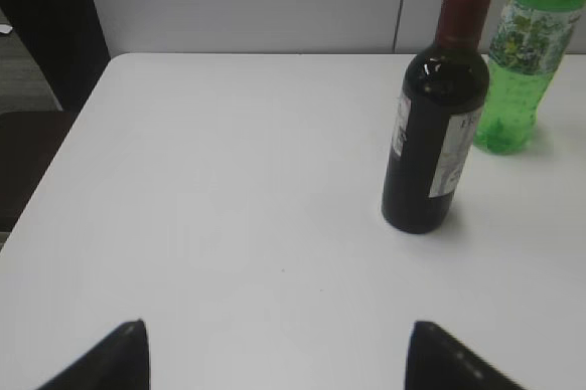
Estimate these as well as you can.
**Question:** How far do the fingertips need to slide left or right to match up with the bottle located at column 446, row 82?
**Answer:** right 116 millimeters

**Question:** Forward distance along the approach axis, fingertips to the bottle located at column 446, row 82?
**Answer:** 243 millimeters

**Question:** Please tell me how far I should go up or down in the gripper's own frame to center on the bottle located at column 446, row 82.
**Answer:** up 46 millimeters

